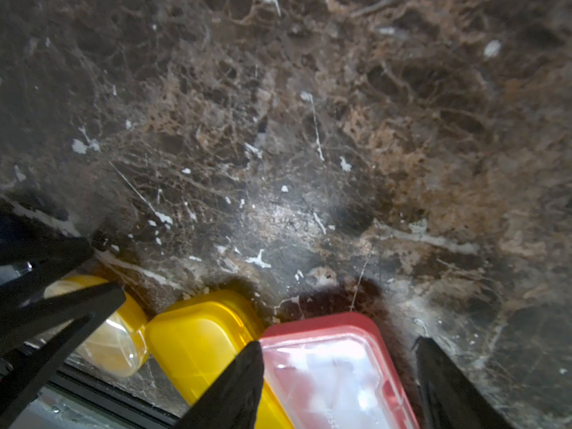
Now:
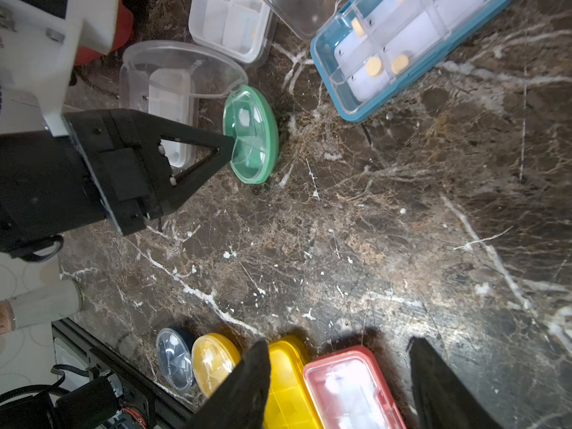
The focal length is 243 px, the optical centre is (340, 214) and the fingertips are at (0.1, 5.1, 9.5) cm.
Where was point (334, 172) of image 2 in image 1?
out of view
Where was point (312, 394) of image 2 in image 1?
[270, 378]
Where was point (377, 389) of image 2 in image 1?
[383, 378]
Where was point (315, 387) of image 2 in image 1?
[274, 370]
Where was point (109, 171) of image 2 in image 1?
out of view
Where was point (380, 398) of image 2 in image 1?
[385, 389]
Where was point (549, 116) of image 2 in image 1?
out of view
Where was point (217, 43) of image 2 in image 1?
out of view
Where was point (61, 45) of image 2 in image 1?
out of view
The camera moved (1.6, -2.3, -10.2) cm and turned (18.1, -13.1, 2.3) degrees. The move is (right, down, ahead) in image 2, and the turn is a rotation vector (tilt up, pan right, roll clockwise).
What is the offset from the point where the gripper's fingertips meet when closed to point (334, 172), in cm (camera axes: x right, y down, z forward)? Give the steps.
Same point in image 1: out of view, so can't triangulate
Depth ≈ 19.5 cm
Right of the camera ≈ -0.4 cm
Down from the camera ≈ -3.2 cm
Offset = (right, down, depth) - fingertips = (-0.4, -3.2, 19.5) - (0.1, 5.1, 9.5) = (-0.5, -8.3, 10.0) cm
Between the fingers? no
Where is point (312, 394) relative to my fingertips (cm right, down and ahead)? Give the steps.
Same point in image 1: (270, 378)
Lens distortion: small
Corrected for the turn = (270, 378) rotated by (-18.1, 13.1, -2.3) degrees = (325, 516)
Shift in y = 516 - 394 = 122 px
Pixels from centre = 516 - 214 = 302 px
Depth = (focal length × move down - pixels from centre × move ahead) / shift = (243 × (-2.3) - 302 × (-10.2)) / 122 = (-558.9 - (-3080.4)) / 122 = 2521.5 / 122 = 20.7 cm
Right of the camera ≈ -2.3 cm
Down from the camera ≈ 14.3 cm
Offset = (right, down, depth) - fingertips = (-2.3, 14.3, 20.7) - (0.1, 5.1, 9.5) = (-2.4, 9.2, 11.2) cm
Between the fingers? no
